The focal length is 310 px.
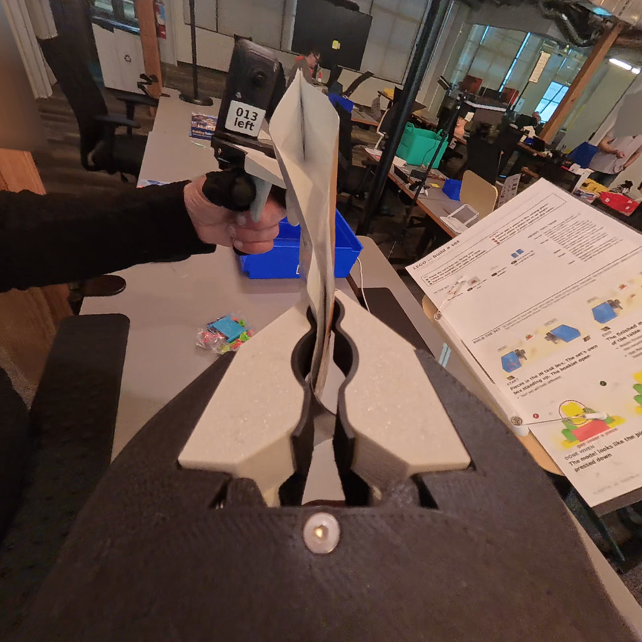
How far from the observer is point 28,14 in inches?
150.33

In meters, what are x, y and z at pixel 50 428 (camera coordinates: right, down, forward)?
(-0.354, 0.141, 0.407)

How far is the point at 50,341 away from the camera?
867mm

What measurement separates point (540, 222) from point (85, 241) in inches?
26.14

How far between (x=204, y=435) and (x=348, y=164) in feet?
10.243

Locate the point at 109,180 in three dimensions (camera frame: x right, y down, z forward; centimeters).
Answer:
(-191.2, -127.9, 282.1)

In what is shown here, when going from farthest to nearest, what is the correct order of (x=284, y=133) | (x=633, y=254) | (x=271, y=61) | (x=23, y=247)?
(x=633, y=254)
(x=23, y=247)
(x=271, y=61)
(x=284, y=133)

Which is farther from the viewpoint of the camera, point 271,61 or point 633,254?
point 633,254

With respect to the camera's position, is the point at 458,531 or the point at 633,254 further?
the point at 633,254

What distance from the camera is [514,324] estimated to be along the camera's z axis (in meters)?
0.454

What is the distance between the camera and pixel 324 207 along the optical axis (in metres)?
0.109

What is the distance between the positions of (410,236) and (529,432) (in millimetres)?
3328

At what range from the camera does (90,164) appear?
210.2 centimetres

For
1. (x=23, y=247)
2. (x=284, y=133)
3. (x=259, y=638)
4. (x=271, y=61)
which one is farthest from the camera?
(x=23, y=247)

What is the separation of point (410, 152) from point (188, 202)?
126.73 inches

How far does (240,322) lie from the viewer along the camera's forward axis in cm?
62.3

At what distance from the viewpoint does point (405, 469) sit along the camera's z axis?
0.063 m

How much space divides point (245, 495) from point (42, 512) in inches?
17.76

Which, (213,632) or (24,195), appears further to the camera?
(24,195)

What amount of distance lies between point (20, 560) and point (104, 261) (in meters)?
0.326

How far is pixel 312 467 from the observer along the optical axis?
0.466 meters

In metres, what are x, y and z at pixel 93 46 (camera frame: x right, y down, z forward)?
(-3.482, -4.205, 4.769)

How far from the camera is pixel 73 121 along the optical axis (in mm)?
3650
